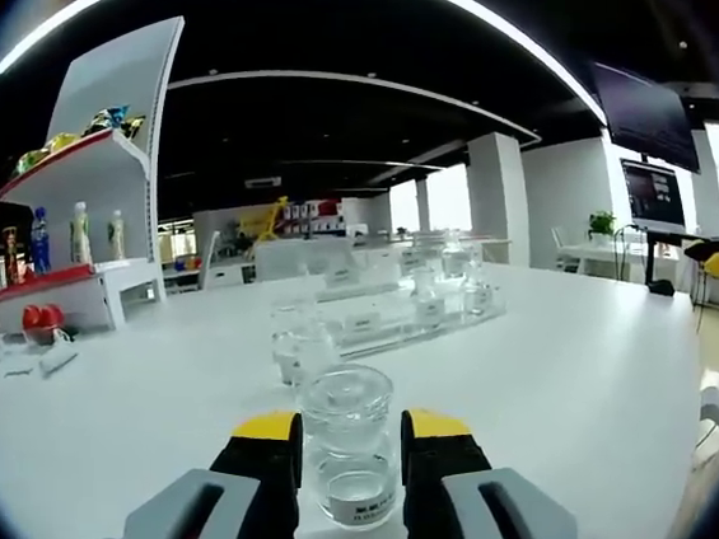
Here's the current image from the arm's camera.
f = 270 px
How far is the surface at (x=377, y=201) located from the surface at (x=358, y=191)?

46.6 centimetres

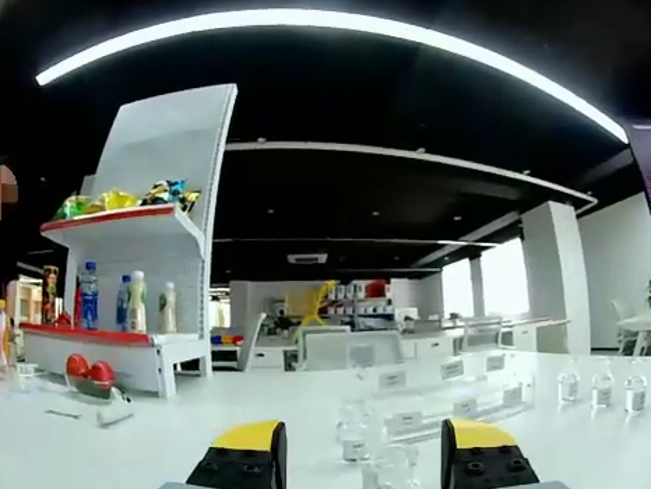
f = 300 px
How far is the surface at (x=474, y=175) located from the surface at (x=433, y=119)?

122.9 centimetres

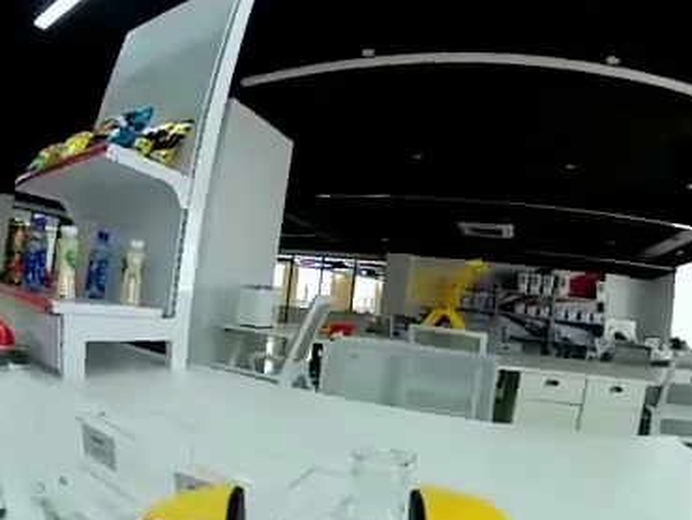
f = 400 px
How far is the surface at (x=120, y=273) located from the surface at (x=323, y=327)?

191.7 centimetres

